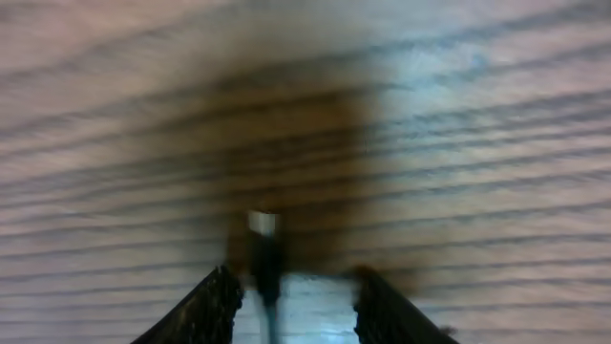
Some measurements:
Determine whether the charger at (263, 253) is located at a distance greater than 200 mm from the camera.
no
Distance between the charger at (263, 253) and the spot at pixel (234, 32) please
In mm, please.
68
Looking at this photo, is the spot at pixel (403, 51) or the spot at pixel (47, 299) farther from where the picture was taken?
spot at pixel (47, 299)
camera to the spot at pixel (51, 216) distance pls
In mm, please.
103
